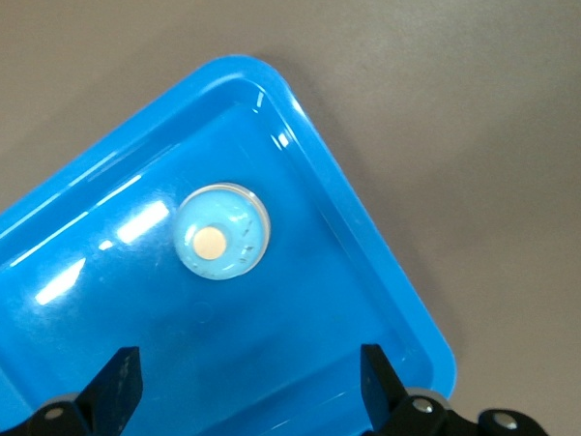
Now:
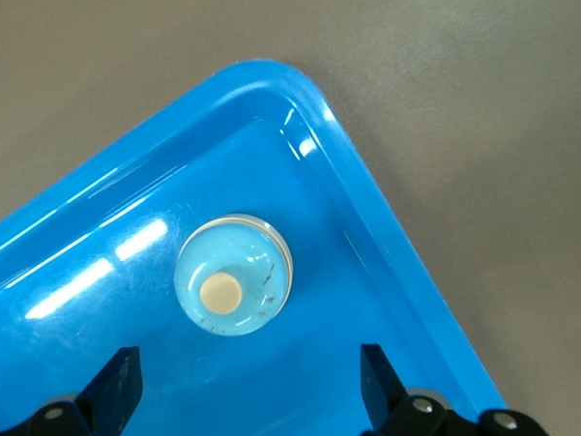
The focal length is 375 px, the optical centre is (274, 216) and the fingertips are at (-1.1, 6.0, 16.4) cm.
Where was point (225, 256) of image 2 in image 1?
[213, 215]
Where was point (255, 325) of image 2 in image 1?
[238, 270]
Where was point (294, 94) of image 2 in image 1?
[264, 83]
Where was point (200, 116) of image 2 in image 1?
[189, 102]
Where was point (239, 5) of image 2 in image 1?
[219, 7]
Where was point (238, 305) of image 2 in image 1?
[223, 252]
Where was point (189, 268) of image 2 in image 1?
[185, 225]
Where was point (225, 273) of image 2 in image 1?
[212, 227]
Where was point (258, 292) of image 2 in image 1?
[239, 242]
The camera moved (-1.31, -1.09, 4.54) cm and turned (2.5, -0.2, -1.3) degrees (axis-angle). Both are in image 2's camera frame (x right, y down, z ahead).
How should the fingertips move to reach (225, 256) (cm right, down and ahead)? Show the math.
Match in image 1: (213, 215)
Lens distortion: small
Corrected for the turn = (213, 215) rotated by (-2.5, 0.2, 1.3) degrees = (214, 230)
Parallax in y = 230 - 256 = -26 px
Pixels from centre = 230 - 216 = 14 px
Depth = (focal length * move down - pixels from centre * move ahead) / parallax = (375 * (-1.09) - 14 * 4.54) / (-26) = (-408.75 - 63.56) / (-26) = -472.31 / (-26) = 18.2 cm
Right of the camera = (x - centre x) * depth / focal length = (225 - 274) * 18.2 / 375 = -2.4 cm
Down from the camera = (y - centre y) * depth / focal length = (256 - 216) * 18.2 / 375 = 1.9 cm
Offset = (right, down, depth) - fingertips = (-2.4, 1.9, 18.2) - (-1.1, 6.0, 16.4) = (-1.3, -4.1, 1.8) cm
Between the fingers? no
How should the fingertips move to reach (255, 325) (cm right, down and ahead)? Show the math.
Match in image 1: (238, 270)
Lens distortion: small
Corrected for the turn = (238, 270) rotated by (-2.5, 0.2, 1.3) degrees = (238, 286)
Parallax in y = 286 - 325 = -39 px
Pixels from centre = 286 - 216 = 70 px
Depth = (focal length * move down - pixels from centre * move ahead) / parallax = (375 * (-1.09) - 70 * 4.54) / (-39) = (-408.75 - 317.8) / (-39) = -726.55 / (-39) = 18.6 cm
Right of the camera = (x - centre x) * depth / focal length = (255 - 274) * 18.6 / 375 = -0.9 cm
Down from the camera = (y - centre y) * depth / focal length = (325 - 216) * 18.6 / 375 = 5.4 cm
Offset = (right, down, depth) - fingertips = (-0.9, 5.4, 18.6) - (-1.1, 6.0, 16.4) = (0.2, -0.6, 2.2) cm
Between the fingers? no
